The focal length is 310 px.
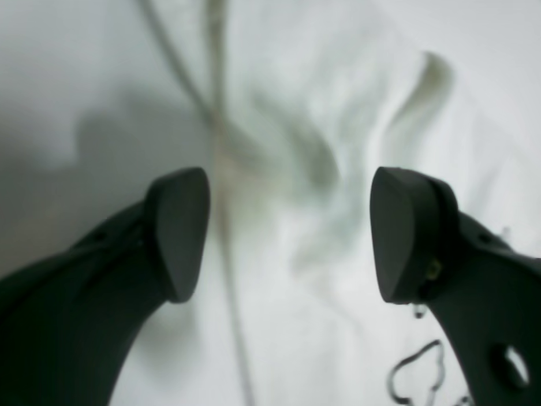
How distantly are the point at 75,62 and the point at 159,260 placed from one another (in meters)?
0.078

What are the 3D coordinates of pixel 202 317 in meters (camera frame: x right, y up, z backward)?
(-0.024, -0.042, -0.116)

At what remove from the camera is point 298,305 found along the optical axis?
13.3 centimetres

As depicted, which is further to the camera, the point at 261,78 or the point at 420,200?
the point at 261,78

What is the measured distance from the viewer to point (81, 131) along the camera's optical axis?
0.110 meters

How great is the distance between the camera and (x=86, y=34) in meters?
0.114

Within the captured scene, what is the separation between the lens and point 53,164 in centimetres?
10.5

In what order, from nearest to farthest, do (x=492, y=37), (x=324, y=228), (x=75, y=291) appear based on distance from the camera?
(x=75, y=291)
(x=324, y=228)
(x=492, y=37)

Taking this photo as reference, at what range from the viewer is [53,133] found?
0.106m

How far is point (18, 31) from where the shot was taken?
0.346 ft

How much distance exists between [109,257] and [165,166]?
0.182 feet

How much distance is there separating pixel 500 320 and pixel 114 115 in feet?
0.421

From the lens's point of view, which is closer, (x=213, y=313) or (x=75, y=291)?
(x=75, y=291)

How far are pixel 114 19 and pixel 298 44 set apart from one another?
0.274ft

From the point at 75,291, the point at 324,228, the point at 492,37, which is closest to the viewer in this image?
the point at 75,291

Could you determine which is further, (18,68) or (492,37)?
(492,37)

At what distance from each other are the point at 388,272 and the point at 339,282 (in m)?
0.057

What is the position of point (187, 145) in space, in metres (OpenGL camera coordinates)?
(-0.032, 0.022, -0.126)

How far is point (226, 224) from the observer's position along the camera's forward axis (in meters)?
0.126

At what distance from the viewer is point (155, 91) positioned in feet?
0.400

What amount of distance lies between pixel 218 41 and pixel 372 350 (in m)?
0.158

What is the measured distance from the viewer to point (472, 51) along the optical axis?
25.1 cm

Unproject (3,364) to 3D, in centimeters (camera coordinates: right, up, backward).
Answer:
(-4.2, -2.6, -5.2)
